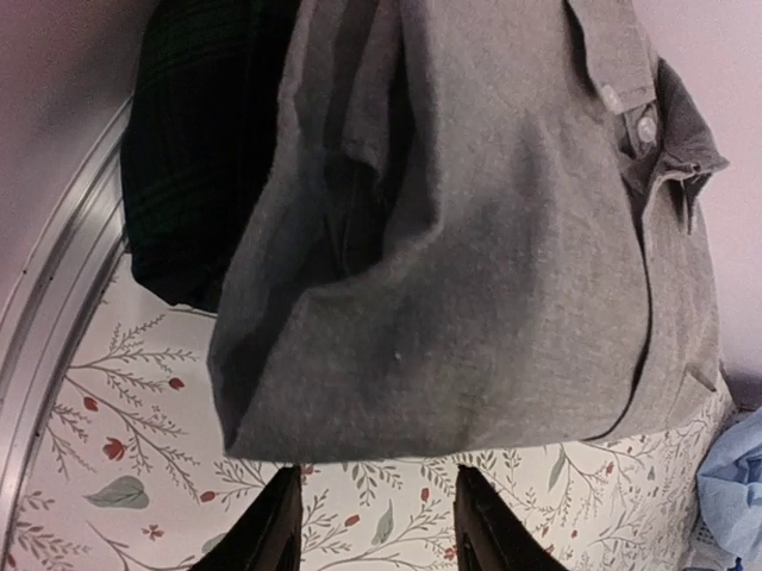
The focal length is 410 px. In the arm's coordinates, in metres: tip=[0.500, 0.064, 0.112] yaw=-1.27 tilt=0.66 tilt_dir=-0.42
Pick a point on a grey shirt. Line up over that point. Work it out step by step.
Grey shirt: at (536, 308)
Going straight down, the gripper lands at: (276, 391)
Gap right in the image ≈ 0.034 m
Gap up in the image ≈ 0.045 m
Image right, in the arm's axes = (cos(yaw), sin(yaw)) = (cos(-1.27), sin(-1.27)) = (0.296, -0.955)
Image up, in the arm's axes = (-sin(yaw), cos(yaw)) = (0.955, 0.296)
Move = gap right · image right + gap up · image up = 0.034 · (0.296, -0.955) + 0.045 · (0.955, 0.296) = (0.053, -0.019) m
Target = tip + move = (0.500, 0.064) + (0.053, -0.019) = (0.553, 0.045) m
Distance to move = √(0.053² + (-0.019)²) = 0.056 m
Already lined up (within 0.02 m)? 0.056 ≥ 0.02, so no
